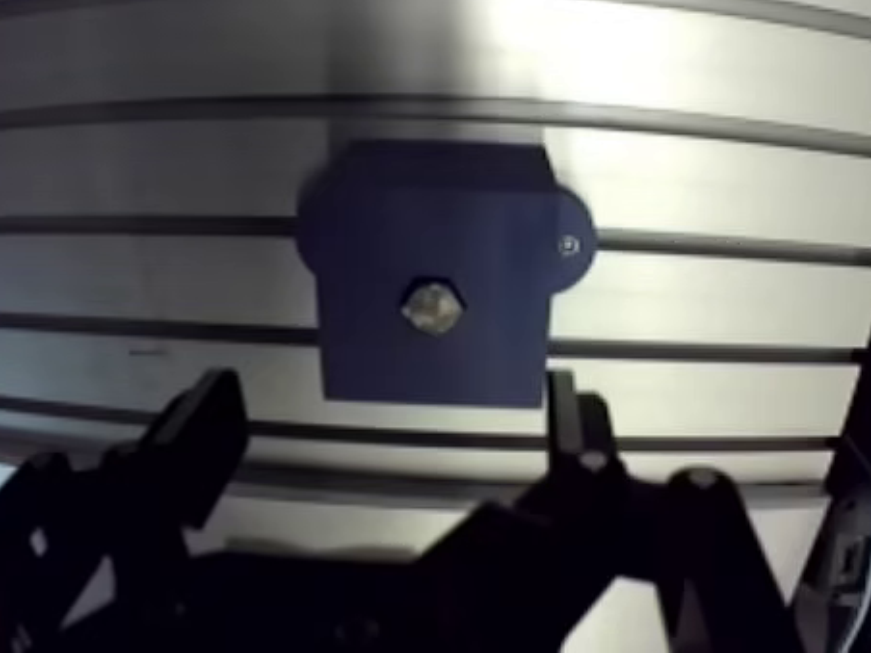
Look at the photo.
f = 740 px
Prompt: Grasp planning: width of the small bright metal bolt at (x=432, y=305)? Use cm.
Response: 1.7 cm

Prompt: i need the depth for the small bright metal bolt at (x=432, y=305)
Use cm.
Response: 22.8 cm

